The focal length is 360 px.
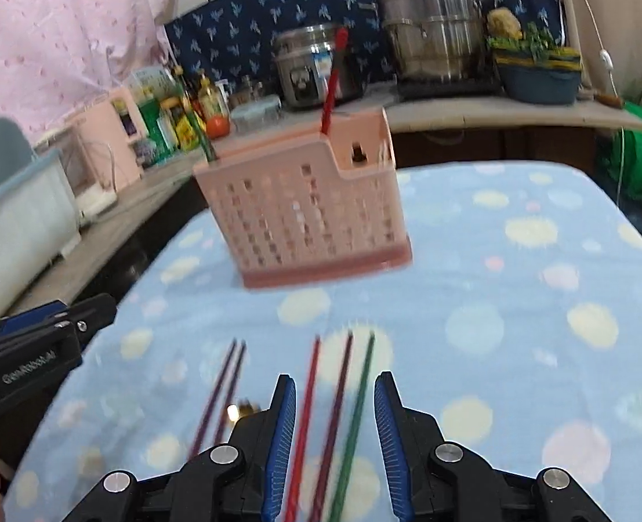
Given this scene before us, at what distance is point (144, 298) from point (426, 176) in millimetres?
445

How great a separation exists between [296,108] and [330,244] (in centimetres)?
82.0

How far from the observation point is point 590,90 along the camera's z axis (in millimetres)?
759

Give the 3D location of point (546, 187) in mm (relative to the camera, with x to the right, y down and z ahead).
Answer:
(308, -109, 420)

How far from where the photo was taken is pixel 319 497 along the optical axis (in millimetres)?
187

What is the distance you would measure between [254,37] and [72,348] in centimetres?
136.1

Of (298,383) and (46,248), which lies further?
(46,248)

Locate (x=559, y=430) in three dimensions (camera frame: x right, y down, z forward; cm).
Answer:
(15.1, 10.3, 17.1)

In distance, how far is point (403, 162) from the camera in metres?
0.84

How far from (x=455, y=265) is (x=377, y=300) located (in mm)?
85

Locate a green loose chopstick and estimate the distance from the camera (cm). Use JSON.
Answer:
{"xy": [345, 470], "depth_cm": 19.9}

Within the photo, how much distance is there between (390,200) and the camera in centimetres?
32.2

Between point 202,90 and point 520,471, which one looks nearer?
point 520,471

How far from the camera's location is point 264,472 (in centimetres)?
7.0

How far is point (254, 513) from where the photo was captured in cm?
5.9

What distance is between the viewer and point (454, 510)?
5.4 cm

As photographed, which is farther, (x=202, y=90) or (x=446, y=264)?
(x=202, y=90)

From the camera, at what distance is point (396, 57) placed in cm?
85.7
